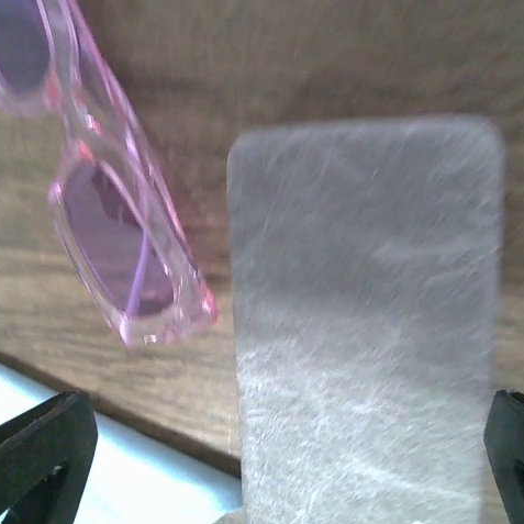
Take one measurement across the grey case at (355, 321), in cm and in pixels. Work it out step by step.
True span ≈ 6.4 cm
Endpoints: (235, 321), (493, 321)
Apparent span = 493 - 235 = 258 px
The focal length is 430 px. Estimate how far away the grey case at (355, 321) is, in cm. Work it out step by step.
Depth = focal length × true span / apparent span = 430 × 6.4 / 258 = 10.7 cm
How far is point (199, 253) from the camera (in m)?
0.152
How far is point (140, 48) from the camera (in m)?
0.144
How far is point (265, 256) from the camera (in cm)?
11.0
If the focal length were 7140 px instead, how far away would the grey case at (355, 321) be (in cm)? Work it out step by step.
Depth = focal length × true span / apparent span = 7140 × 6.4 / 258 = 177.1 cm
